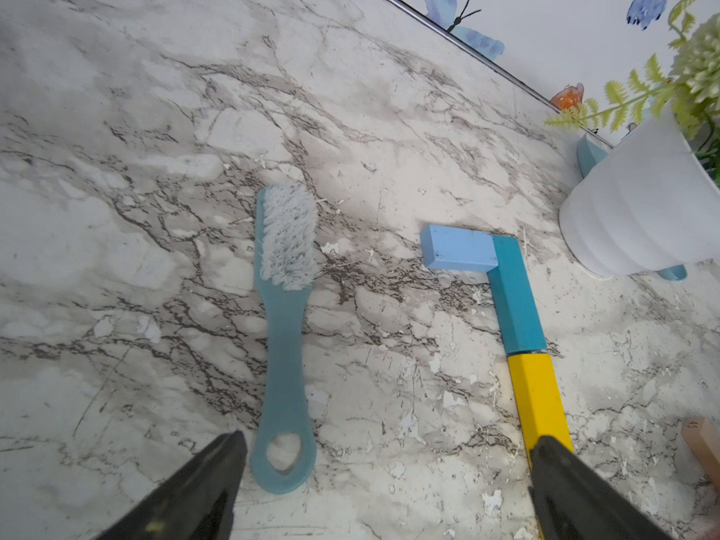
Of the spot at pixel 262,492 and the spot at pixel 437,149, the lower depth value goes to the spot at pixel 262,492.
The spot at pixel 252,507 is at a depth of 0.147 metres.
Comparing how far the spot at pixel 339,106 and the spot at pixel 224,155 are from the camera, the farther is the spot at pixel 339,106.
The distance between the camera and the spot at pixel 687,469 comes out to 0.242 metres.
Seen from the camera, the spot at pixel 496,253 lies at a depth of 0.239 metres.
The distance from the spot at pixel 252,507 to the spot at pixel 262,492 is 0.006 metres.
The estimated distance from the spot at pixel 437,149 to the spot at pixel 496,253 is 0.110 metres.
